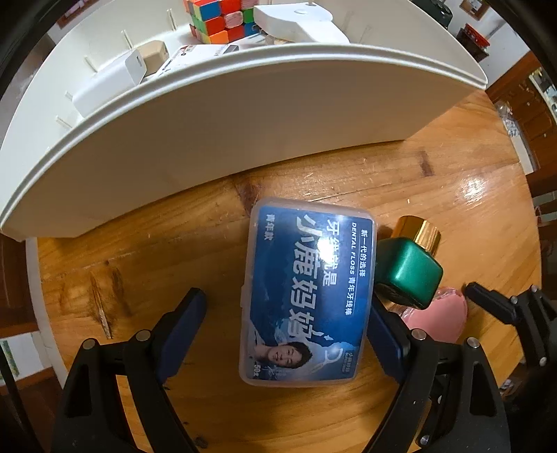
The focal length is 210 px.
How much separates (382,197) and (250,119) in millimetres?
98

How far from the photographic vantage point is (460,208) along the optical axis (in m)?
0.13

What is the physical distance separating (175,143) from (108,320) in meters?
0.13

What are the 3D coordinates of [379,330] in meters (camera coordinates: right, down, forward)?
(0.043, 0.042, 0.079)

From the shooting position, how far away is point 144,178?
0.08 metres

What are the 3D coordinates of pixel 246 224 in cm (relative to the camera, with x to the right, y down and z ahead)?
(-1.8, -0.5, 11.9)

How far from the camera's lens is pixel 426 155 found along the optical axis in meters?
0.13

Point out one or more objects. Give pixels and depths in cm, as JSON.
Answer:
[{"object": "counter", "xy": [452, 167], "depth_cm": 13.3}, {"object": "white bin", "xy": [243, 115], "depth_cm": 6.3}, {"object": "floss box", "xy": [306, 292], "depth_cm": 8.4}]

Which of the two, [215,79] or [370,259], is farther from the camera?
[370,259]

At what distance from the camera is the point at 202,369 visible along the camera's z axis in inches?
4.20

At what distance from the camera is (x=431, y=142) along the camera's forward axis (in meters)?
0.13

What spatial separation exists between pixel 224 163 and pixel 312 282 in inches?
2.72

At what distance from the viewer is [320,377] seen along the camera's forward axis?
0.08 metres

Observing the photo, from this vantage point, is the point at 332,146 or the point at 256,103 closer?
the point at 256,103

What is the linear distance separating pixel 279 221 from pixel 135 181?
68 mm

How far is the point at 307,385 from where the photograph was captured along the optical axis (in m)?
0.08

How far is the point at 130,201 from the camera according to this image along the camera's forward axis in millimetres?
97

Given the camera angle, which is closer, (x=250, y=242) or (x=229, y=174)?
(x=250, y=242)
